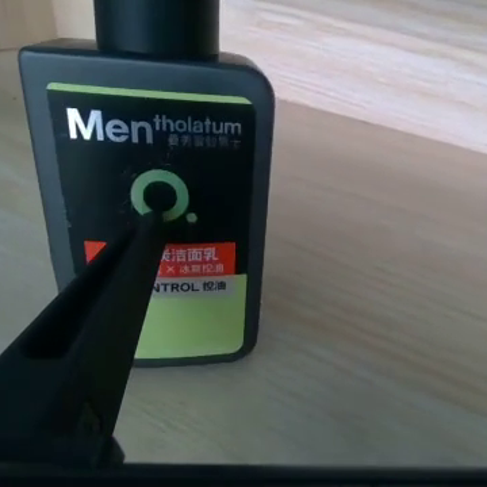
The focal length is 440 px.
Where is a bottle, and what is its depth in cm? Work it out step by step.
Location: (150, 106)
Edge pixels: (42, 198), (269, 164)
Apparent span = sqrt((269 - 42)^2 + (198 - 164)^2) = 230 px
Actual span: about 6.5 cm
Depth = focal length * actual span / apparent span = 440 * 6.5 / 230 = 12.4 cm
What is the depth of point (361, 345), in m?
0.189
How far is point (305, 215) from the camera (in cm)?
27.2
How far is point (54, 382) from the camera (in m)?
0.071
